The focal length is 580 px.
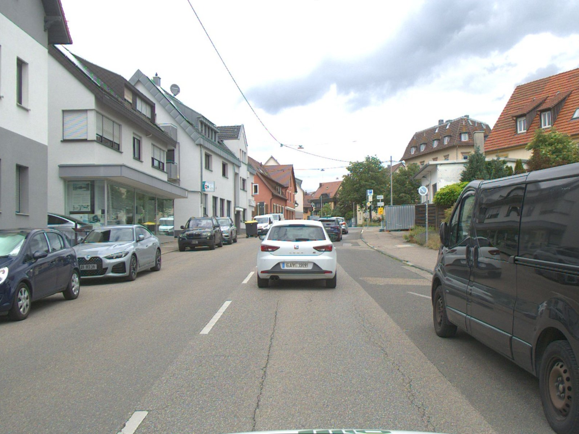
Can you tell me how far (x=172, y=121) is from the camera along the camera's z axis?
153 ft

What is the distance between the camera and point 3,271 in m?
9.48

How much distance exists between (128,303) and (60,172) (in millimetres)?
18509

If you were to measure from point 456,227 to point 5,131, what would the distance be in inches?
593

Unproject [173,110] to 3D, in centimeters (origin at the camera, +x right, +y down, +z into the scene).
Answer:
(-910, -801, 4626)

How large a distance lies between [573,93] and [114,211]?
36.9m

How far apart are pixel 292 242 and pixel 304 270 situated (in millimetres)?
593

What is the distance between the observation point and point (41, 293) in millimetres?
10619

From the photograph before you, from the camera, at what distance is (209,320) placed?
29.0ft

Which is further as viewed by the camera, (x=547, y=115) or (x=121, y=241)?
(x=547, y=115)

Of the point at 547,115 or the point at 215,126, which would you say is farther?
the point at 215,126

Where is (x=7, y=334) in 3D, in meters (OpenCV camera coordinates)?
(-4.05, 1.61, 8.57)

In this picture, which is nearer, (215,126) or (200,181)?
(200,181)

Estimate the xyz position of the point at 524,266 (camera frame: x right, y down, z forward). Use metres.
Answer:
(2.01, 0.40, 4.92)

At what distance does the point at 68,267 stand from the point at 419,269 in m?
10.1

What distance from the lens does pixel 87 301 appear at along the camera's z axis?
39.1ft

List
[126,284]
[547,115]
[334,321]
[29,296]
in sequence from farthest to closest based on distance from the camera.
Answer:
[547,115], [126,284], [29,296], [334,321]

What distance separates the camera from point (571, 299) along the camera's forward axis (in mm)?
4061

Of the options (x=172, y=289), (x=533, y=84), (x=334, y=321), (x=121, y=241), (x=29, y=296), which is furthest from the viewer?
(x=533, y=84)

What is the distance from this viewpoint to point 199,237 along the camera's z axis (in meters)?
29.2

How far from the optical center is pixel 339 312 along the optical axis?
9397mm

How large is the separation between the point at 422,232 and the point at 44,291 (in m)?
22.9

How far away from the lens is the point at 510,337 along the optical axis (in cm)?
519
